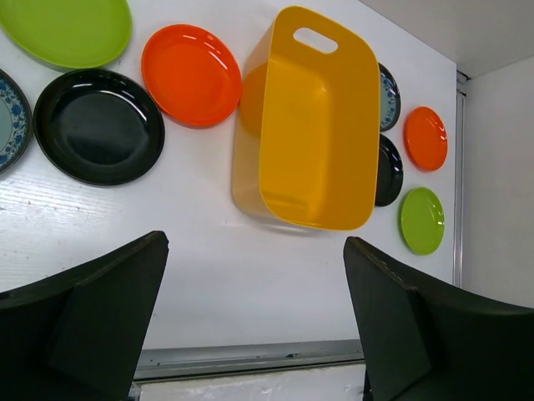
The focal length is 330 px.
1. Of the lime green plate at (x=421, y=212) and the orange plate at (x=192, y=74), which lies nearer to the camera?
the orange plate
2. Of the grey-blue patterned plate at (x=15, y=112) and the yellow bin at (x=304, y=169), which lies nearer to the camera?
the grey-blue patterned plate
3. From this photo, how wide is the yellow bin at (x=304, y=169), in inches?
8.9 inches
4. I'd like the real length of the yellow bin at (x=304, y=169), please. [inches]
12.8 inches
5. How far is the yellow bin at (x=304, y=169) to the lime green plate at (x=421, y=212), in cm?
33.5 centimetres
